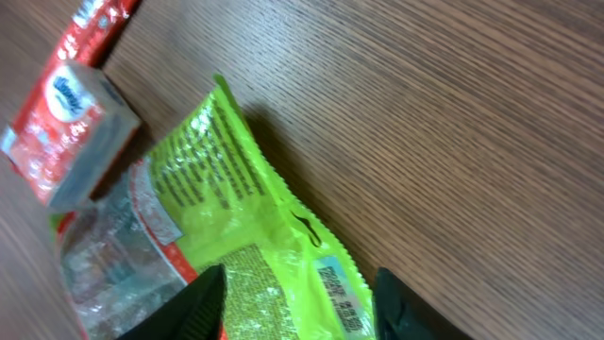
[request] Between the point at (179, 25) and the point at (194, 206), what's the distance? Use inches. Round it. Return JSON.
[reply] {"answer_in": 4}
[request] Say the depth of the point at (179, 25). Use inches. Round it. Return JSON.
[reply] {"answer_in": 7}
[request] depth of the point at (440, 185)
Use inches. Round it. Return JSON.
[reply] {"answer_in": 5}
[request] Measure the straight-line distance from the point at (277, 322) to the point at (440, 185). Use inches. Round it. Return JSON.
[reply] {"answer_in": 4}
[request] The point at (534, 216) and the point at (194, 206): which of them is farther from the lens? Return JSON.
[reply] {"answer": "point at (194, 206)"}
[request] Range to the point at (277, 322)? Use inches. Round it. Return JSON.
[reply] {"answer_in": 6}
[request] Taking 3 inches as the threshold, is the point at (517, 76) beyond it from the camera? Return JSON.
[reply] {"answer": true}
